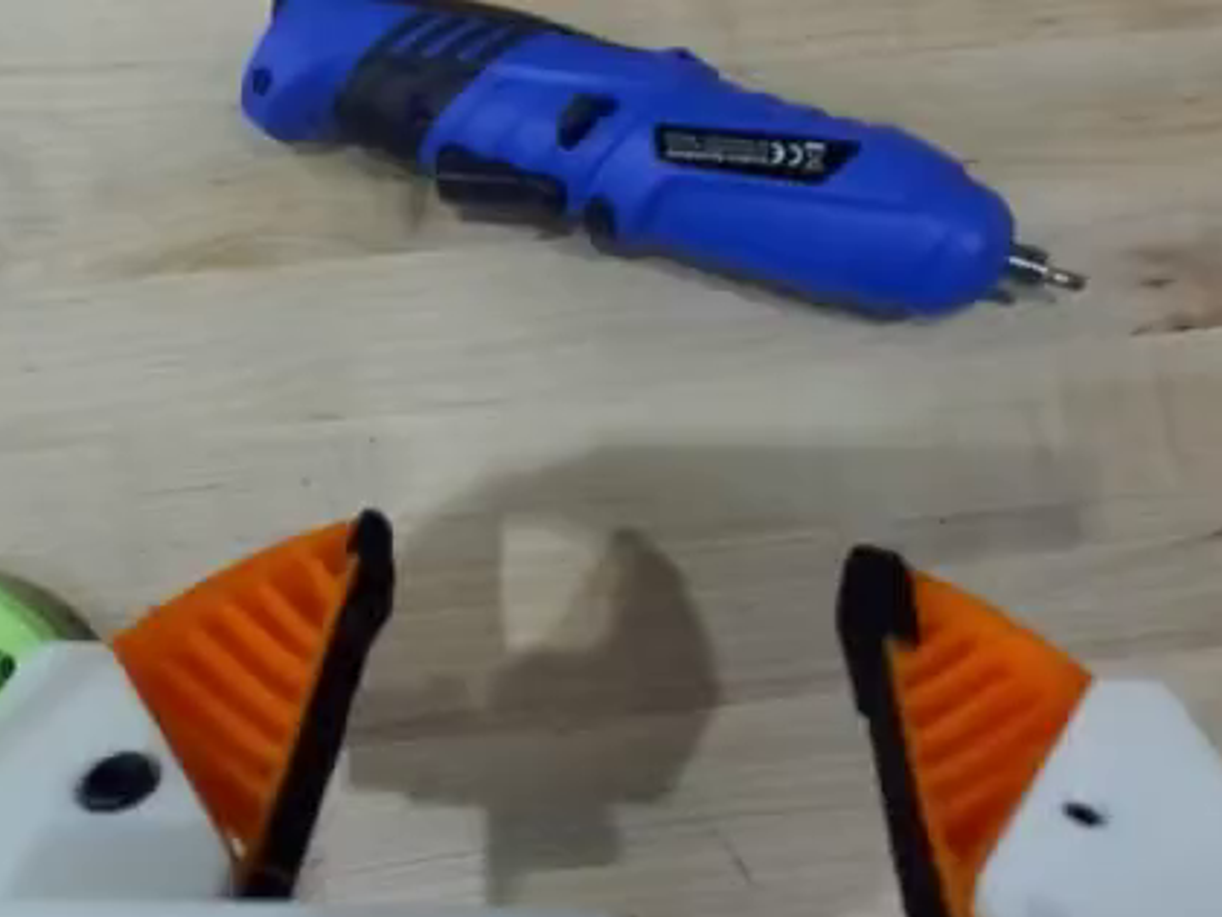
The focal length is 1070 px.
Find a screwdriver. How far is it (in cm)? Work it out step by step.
Position in the image: (624, 147)
Endpoints: (252, 52), (1036, 250)
Size in the image = √((1036 − 252)² + (250 − 52)²) = 809 px
True size ≈ 21.6 cm
Depth = focal length × true size ÷ size in the image = 1070 × 21.6 ÷ 809 = 28.6 cm
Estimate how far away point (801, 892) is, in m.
0.29
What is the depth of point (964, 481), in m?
0.30
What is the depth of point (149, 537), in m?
0.29
